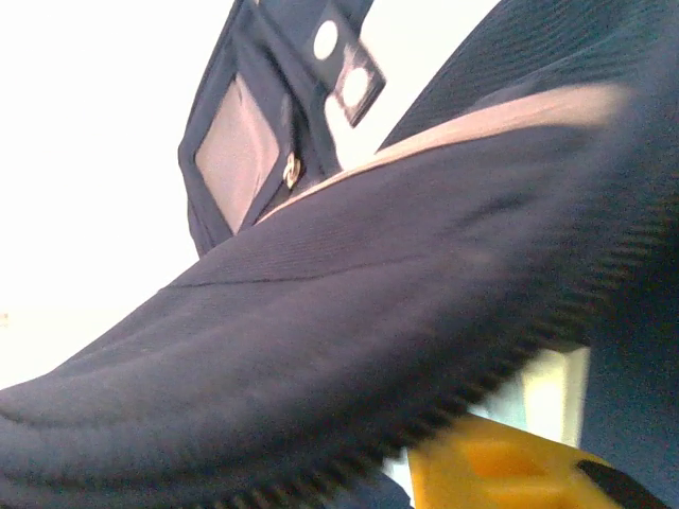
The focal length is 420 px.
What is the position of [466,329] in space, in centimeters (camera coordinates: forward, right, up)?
(6.2, 1.9, -1.1)

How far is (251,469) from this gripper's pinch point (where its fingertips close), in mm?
41

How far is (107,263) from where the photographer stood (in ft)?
1.69

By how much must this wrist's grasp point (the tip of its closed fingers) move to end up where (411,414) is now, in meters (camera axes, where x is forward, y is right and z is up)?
(-0.034, 0.009, 0.013)

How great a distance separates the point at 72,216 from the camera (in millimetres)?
574

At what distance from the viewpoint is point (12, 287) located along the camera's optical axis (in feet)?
2.44

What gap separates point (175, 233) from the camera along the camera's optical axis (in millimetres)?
422

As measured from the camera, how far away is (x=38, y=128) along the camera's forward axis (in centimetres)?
49.0

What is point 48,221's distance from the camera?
2.069 feet

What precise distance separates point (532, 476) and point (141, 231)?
1.565ft

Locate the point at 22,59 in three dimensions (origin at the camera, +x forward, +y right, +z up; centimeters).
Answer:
(41.5, -32.2, 19.7)

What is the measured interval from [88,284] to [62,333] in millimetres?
120

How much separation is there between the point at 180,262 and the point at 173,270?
0.63 inches

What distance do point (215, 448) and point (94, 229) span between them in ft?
1.86

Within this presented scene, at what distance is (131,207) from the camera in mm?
476

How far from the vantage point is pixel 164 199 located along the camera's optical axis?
43.3 cm

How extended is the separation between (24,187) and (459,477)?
2.235 ft

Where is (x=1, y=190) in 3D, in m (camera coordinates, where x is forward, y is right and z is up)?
(0.545, -0.451, 0.085)

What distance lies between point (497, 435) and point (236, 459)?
45mm

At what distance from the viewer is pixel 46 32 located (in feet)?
1.32
